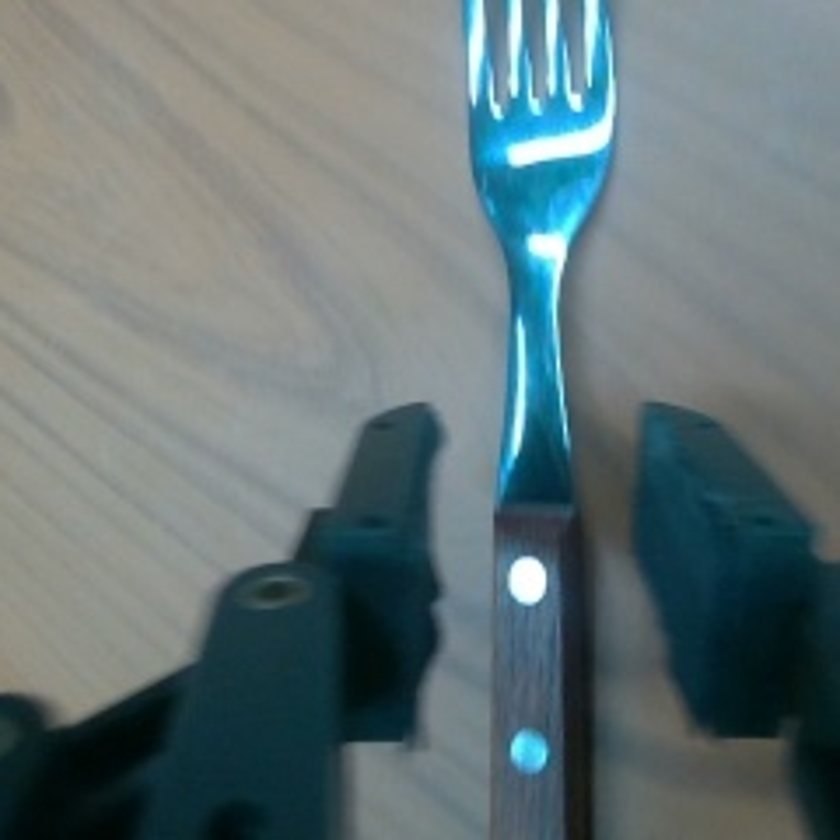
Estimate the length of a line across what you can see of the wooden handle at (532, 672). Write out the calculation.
Physical size ≈ 1.2 cm
Edges: (495, 672), (586, 672)
Size in pixels = 586 − 495 = 91 px
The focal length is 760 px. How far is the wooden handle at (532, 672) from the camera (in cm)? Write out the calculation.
Distance = focal length × physical size / size in pixels = 760 × 1.2 / 91 = 10.0 cm
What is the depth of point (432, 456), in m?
0.10
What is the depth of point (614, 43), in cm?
12.2
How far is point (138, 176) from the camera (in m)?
0.15
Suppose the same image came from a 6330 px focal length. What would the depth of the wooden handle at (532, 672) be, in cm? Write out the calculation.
Distance = focal length × physical size / size in pixels = 6330 × 1.2 / 91 = 83.5 cm
